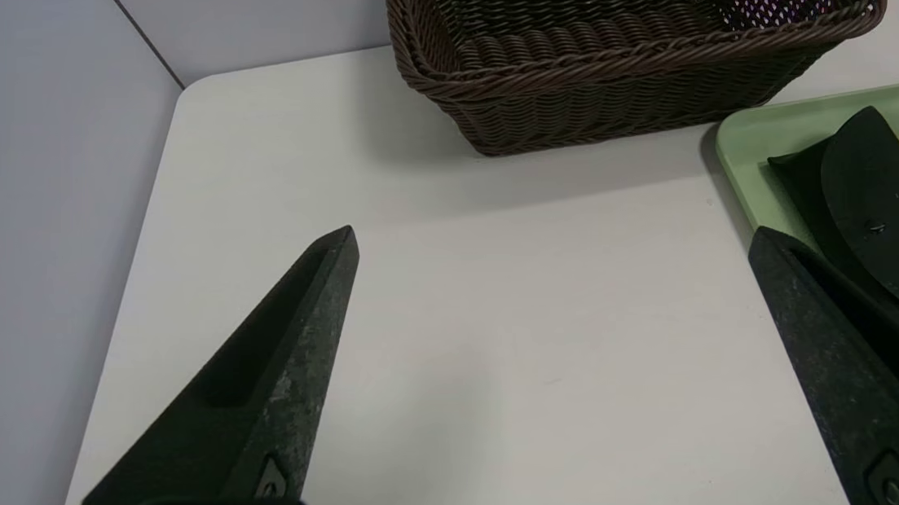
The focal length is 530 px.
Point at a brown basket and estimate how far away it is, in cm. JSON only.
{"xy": [636, 63], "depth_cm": 29.3}
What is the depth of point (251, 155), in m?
0.421
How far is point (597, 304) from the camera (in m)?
0.327
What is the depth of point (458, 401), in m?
0.302
